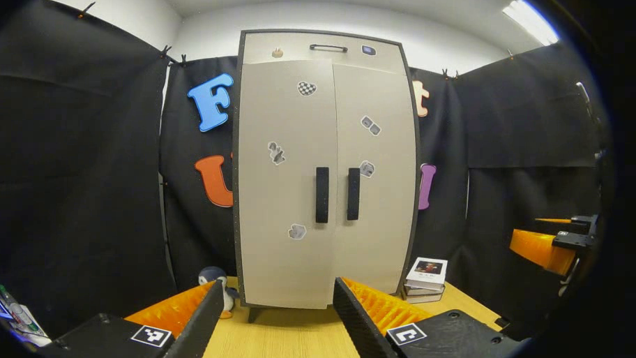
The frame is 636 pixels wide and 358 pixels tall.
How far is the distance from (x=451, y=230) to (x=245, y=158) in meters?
1.420

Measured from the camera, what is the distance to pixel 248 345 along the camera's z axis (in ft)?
1.721

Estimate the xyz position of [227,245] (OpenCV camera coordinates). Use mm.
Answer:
(-525, 451, 1191)

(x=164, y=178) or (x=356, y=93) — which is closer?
(x=356, y=93)

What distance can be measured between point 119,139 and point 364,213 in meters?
1.083

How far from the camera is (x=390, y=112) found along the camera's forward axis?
59.4 centimetres

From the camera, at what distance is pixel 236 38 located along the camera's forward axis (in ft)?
4.298

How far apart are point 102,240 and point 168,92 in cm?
101.7

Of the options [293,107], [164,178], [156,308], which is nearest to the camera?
[156,308]

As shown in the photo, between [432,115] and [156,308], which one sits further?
[432,115]

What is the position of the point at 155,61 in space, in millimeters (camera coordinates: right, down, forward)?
(-858, -770, 832)

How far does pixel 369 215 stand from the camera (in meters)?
0.608

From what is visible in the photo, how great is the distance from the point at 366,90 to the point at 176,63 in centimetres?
123.2

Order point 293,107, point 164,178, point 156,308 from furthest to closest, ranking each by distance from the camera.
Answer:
point 164,178
point 293,107
point 156,308

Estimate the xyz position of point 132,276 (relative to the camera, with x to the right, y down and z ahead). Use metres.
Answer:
(-0.935, 0.582, 0.748)

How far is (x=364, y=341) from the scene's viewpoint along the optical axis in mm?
83

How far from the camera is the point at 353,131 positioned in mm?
580

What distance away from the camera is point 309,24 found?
1.378 metres

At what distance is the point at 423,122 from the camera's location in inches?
48.94

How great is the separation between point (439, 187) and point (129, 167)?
5.739 ft

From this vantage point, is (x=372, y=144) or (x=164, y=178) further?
(x=164, y=178)

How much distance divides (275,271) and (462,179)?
135.0 cm

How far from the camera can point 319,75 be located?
518 mm
